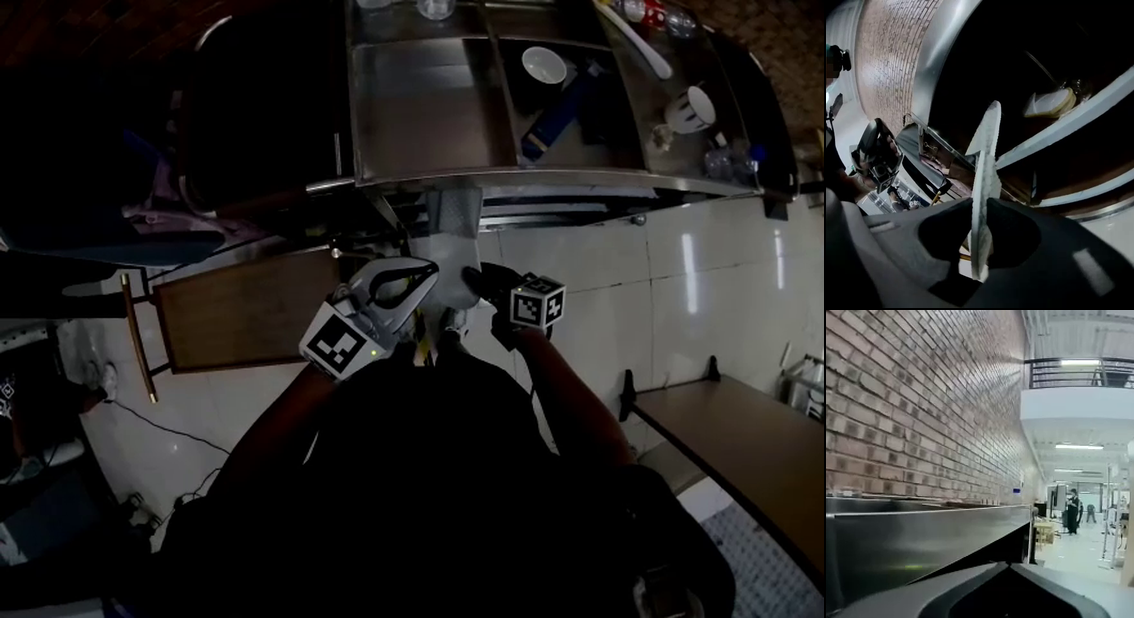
Judging from the image, how far is the spot at <1073, 467> from the spot at <1095, 402>, in metres? Format: JSON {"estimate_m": 2.67}
Judging from the image, how far is the spot at <1101, 460> from the spot at <1133, 397>, in metres? Format: JSON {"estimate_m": 2.39}
Judging from the image, how far is the spot at <1060, 355> from the spot at <932, 401>, in metres? Format: JSON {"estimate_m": 4.66}
From the camera's viewpoint, is the spot at <932, 401> closer in than the spot at <1095, 402>? Format: JSON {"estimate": true}
Of the spot at <1073, 467> and the spot at <1133, 397>, which lies nearer to the camera? Format: JSON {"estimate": "spot at <1133, 397>"}
how far away is the spot at <1087, 351> from the camera in this shot
Report lengths in metres. Format: JSON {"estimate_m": 3.46}
Range to the spot at <1060, 355>, in metres? Format: JSON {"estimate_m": 3.79}
